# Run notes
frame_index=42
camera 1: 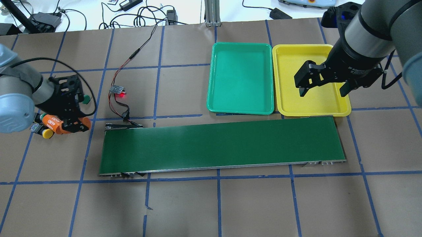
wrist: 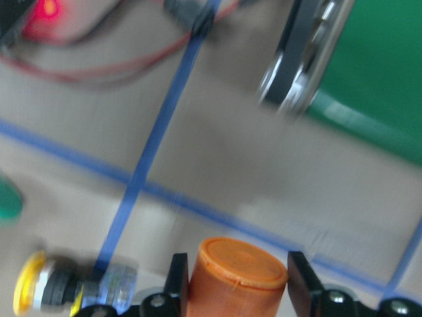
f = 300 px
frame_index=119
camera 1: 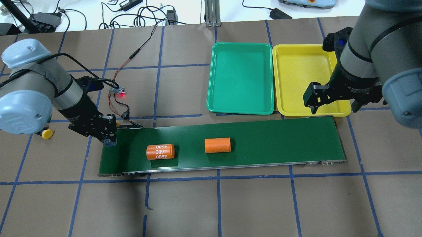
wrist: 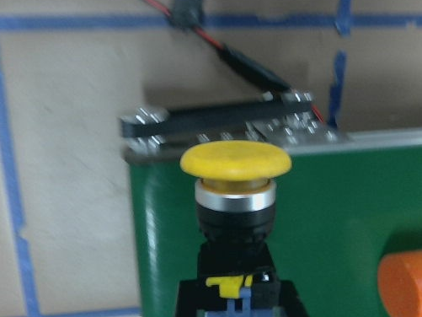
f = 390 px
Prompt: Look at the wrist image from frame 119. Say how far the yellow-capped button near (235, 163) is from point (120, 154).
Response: Measured point to point, the yellow-capped button near (235, 163) and point (120, 154) are 6.4 inches apart.

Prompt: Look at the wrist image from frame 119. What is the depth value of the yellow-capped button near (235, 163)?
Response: The distance between the lens and the yellow-capped button near (235, 163) is 5.6 inches.

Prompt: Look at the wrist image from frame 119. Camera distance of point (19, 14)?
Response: The z-distance from the camera to point (19, 14) is 9.9 inches.

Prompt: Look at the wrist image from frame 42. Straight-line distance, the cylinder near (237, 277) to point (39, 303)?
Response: Measured in 3D, the distance from the cylinder near (237, 277) to point (39, 303) is 7.6 inches.

